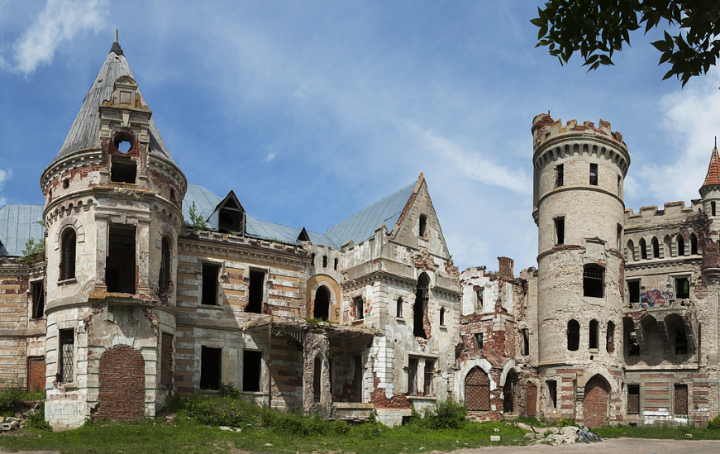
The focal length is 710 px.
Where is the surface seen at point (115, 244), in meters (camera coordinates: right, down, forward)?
(-11.76, 0.84, 33.68)

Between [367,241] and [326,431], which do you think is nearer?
[326,431]

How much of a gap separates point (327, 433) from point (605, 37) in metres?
22.2

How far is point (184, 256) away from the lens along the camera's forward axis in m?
32.5

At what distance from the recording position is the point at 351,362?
36.4m

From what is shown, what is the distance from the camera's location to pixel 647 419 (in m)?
44.3

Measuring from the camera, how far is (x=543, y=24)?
32.6ft

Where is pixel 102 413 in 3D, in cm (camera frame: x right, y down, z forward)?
(-939, 682, 2570)

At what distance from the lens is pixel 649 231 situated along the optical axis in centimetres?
4702

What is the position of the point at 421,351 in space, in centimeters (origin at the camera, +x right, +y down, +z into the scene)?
(320, 645, 3673)

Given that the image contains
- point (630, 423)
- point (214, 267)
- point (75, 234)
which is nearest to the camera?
point (75, 234)

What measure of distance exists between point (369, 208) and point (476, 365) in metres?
11.2

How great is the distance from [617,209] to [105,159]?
32151mm

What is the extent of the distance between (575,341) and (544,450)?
17836 mm

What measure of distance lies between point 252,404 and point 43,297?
12.2 m

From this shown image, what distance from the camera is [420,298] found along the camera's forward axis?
37972 mm

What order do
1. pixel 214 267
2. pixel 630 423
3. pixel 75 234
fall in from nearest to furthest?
pixel 75 234
pixel 214 267
pixel 630 423

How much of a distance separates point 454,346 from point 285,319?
36.0ft

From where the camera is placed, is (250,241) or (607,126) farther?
(607,126)

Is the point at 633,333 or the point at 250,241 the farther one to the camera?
the point at 633,333

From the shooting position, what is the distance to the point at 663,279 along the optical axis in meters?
46.1

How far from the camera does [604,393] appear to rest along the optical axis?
42.3m

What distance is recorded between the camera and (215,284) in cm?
3396
